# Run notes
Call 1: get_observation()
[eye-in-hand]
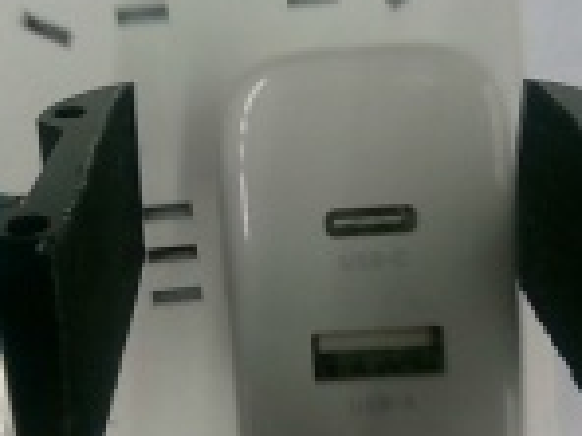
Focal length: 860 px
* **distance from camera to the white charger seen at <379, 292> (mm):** 100
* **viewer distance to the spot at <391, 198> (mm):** 99
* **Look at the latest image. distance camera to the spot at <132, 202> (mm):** 105
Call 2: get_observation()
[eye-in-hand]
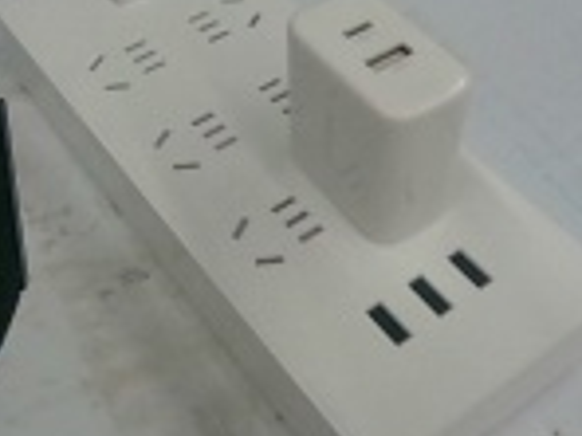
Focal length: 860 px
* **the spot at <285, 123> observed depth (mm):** 258
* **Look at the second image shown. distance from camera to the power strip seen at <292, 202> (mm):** 239
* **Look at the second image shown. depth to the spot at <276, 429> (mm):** 228
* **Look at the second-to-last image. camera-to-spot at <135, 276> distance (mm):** 105
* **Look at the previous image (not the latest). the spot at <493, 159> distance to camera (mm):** 98
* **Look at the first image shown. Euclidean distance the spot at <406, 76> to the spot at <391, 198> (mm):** 14
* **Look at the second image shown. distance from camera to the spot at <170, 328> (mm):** 248
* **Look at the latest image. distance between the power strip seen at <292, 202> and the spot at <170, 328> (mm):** 52
